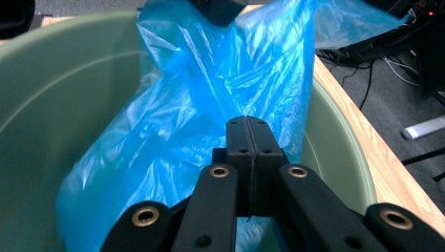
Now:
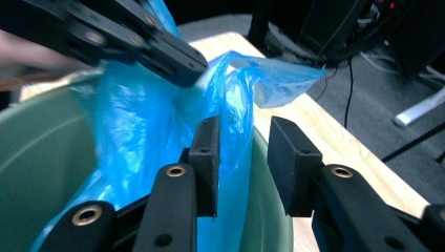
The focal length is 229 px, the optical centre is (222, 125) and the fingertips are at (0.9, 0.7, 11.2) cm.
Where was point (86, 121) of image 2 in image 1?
[140, 57]
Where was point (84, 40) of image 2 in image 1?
out of view
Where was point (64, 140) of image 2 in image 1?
[110, 73]
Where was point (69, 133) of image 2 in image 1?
[117, 70]
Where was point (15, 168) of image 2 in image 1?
[53, 94]
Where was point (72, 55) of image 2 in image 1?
out of view
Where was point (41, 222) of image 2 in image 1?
[62, 161]
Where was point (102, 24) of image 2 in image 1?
out of view
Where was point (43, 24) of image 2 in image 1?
out of view
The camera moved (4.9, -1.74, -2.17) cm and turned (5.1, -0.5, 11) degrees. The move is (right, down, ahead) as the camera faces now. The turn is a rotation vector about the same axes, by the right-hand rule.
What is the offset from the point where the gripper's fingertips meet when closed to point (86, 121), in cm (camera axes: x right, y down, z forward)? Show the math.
In image 1: (140, 57)
Lens distortion: small
Corrected for the turn = (140, 57) rotated by (-5.1, 0.5, -11) degrees = (134, 95)
Parallax in x = 134 - 86 = 48 px
Pixels from centre = 134 - 222 = -88 px
Depth = (focal length · move right - pixels from centre · move ahead) / parallax = (229 · 4.9 - (-88) · (-2.17)) / 48 = (1122.1 - 190.96) / 48 = 931.14 / 48 = 19.4 cm
Right of the camera = (x - centre x) · depth / focal length = (86 - 222) · 19.4 / 229 = -11.5 cm
Down from the camera = (y - centre y) · depth / focal length = (121 - 125) · 19.4 / 229 = -0.3 cm
Offset = (right, down, depth) - fingertips = (-11.5, -0.3, 19.4) - (0.9, 0.7, 11.2) = (-12.4, -1.0, 8.2) cm
Between the fingers? no
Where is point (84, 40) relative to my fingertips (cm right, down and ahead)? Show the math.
In image 1: out of view, so can't triangulate
Estimated depth ≈ 11.6 cm
Right of the camera = (x - centre x) · depth / focal length = (84 - 222) · 11.6 / 229 = -7.0 cm
Down from the camera = (y - centre y) · depth / focal length = (40 - 125) · 11.6 / 229 = -4.3 cm
Offset = (right, down, depth) - fingertips = (-7.0, -4.3, 11.6) - (0.9, 0.7, 11.2) = (-7.9, -5.0, 0.4) cm
Between the fingers? no
